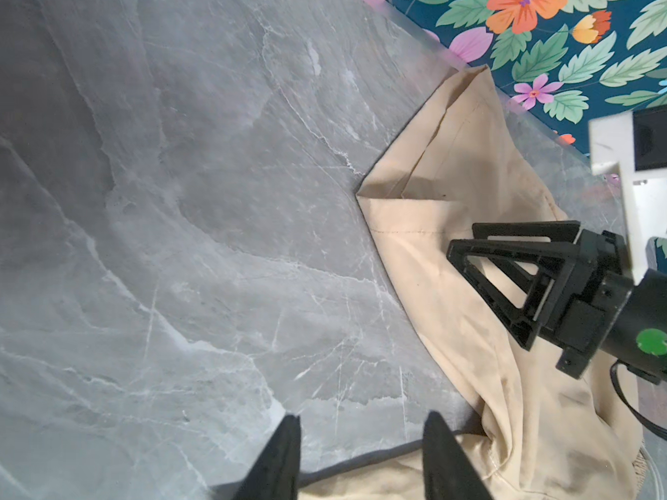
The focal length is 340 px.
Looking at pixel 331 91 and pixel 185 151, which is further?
pixel 331 91

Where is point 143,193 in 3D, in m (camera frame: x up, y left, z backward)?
(0.029, 0.101, -0.190)

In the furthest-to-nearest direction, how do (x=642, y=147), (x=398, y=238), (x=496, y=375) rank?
(x=496, y=375)
(x=398, y=238)
(x=642, y=147)

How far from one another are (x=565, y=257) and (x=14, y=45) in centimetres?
29.7

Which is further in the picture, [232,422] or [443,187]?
[443,187]

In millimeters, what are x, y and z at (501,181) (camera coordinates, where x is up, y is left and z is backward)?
(72, -187, -354)

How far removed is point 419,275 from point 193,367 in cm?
16.0

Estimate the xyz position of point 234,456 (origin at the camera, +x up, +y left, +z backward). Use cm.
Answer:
(-10.8, 5.4, -19.7)

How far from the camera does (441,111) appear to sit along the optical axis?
0.319 m

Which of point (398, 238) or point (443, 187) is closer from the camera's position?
point (398, 238)

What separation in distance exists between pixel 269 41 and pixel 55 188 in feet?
0.505

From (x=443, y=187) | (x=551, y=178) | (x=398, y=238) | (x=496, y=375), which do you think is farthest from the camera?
(x=551, y=178)

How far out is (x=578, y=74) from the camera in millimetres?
373

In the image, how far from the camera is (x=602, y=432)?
35.2 cm

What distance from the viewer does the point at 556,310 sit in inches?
7.30

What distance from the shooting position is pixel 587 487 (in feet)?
1.081

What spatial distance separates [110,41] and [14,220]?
3.90 inches

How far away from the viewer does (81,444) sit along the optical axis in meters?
0.167

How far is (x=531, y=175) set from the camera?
1.229 ft

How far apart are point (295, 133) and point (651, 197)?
219mm

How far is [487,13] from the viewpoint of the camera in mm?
321

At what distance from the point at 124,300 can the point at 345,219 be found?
0.141 metres

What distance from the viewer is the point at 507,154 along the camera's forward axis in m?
0.364
